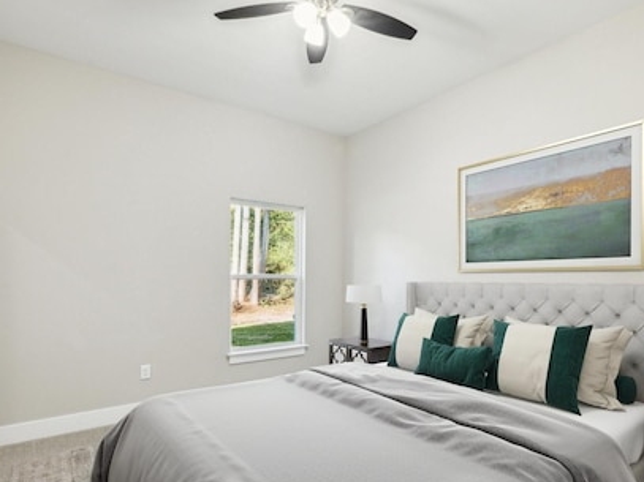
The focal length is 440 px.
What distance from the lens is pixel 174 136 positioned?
4118mm

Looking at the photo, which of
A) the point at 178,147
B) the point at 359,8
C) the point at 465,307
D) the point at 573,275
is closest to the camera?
the point at 359,8

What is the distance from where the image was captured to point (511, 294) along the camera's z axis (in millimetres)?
3049

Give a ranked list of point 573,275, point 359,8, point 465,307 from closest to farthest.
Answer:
point 359,8 < point 573,275 < point 465,307

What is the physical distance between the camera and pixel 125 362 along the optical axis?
3.77m

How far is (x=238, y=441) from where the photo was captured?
68.7 inches

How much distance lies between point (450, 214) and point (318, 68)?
160cm

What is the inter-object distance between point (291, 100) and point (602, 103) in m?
2.58

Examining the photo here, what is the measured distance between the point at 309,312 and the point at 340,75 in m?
2.40

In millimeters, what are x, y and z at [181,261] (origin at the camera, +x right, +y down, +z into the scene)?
(-1233, 200, 4080)

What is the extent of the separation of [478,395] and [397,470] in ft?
2.95

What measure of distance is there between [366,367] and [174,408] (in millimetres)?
1252

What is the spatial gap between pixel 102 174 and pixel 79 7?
1234mm

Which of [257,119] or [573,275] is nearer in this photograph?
[573,275]

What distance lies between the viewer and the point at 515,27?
9.47 ft

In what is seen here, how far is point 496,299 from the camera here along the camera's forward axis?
10.3ft

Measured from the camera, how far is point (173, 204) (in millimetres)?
4066

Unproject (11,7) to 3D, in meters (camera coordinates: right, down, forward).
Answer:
(-1.90, -1.44, 3.07)

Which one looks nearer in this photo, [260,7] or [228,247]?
[260,7]

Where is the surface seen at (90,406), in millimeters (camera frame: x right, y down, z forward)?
(-1806, 1329, 3608)

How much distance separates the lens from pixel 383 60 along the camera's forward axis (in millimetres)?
3394

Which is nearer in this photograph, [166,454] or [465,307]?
[166,454]

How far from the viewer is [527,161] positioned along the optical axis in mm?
3128
